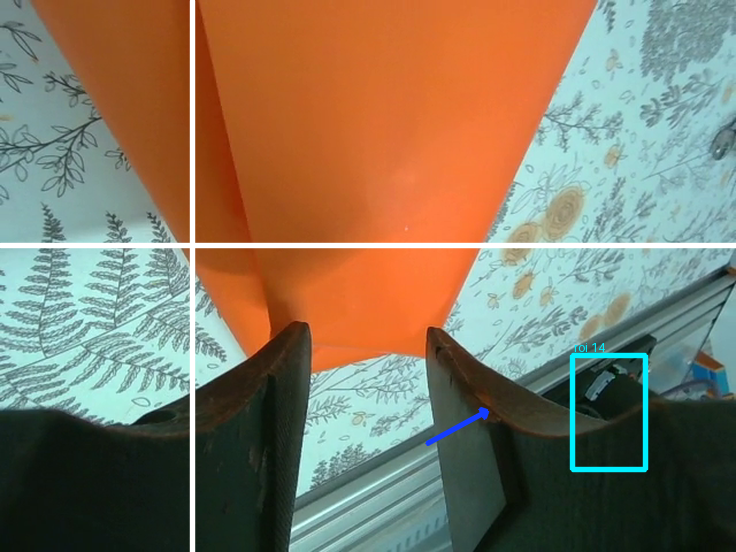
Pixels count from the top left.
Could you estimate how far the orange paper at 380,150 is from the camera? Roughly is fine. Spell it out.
sixteen centimetres

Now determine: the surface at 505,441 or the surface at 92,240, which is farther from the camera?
the surface at 92,240

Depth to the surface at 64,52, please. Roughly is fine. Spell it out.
twelve centimetres

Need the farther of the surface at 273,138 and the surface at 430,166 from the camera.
the surface at 430,166

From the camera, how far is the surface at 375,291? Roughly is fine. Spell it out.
nineteen centimetres

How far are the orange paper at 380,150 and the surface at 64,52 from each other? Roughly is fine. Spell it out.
ten centimetres

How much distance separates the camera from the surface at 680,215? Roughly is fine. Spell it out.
forty-one centimetres

